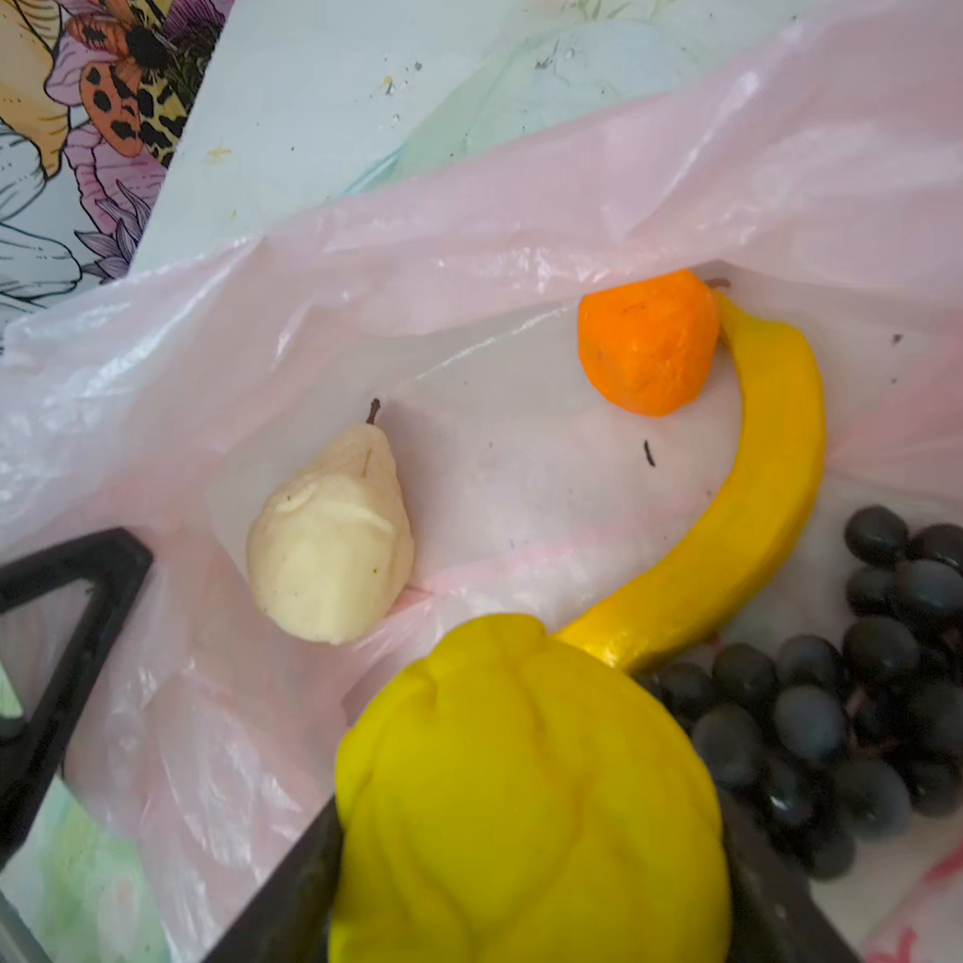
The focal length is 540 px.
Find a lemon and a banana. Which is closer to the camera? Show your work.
Lemon: pixel (526, 794), depth ≈ 6.9 cm
Banana: pixel (718, 566), depth ≈ 17.5 cm
Comparison: 6.9 < 17.5
Closer to the camera: lemon
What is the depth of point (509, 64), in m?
0.282
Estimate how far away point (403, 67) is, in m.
0.312
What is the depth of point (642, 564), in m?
0.214
